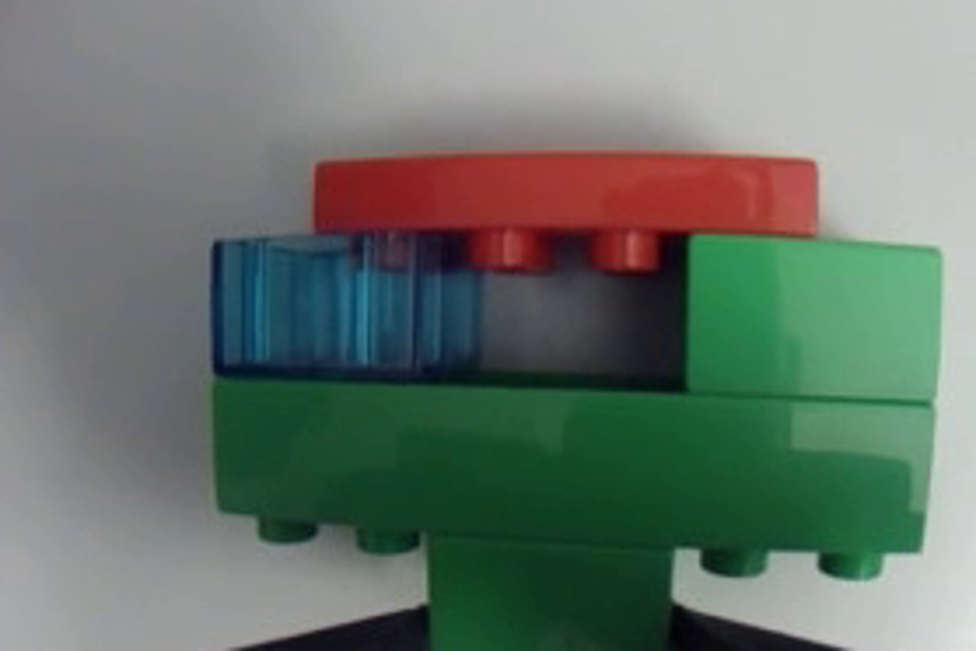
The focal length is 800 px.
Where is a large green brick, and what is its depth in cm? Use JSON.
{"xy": [477, 460], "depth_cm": 9.1}
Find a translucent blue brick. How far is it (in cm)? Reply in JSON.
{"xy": [330, 302], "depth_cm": 9.4}
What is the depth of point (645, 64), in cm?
11.8
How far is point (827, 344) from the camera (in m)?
0.085
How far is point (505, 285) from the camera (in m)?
0.125
